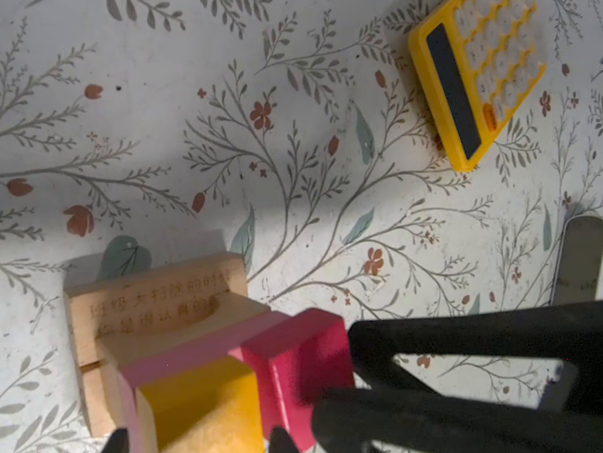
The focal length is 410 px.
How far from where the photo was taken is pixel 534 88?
1.181 ft

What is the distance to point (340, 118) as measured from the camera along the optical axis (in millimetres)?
233

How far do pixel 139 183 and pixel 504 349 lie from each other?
0.440ft

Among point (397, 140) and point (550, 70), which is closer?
point (397, 140)

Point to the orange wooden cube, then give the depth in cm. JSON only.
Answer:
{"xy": [200, 441], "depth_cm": 10.4}

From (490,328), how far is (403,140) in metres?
0.148

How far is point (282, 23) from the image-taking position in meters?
0.204

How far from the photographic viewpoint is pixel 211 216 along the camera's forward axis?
184 mm

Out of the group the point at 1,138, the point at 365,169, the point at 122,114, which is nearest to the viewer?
the point at 1,138

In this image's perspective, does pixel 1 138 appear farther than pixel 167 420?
Yes

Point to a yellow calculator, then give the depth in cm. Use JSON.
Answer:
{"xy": [475, 57], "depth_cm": 27.7}

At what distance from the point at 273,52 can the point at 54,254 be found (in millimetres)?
133

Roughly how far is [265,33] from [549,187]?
0.281m

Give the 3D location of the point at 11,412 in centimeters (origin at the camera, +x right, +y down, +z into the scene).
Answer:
(-10.6, 6.5, 13.3)

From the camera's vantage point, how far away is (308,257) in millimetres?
224

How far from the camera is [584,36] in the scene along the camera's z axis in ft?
1.329

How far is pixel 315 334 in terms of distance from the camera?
0.418 feet

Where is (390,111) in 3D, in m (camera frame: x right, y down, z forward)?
(0.048, -0.062, 0.258)

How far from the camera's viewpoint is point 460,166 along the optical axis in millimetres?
276
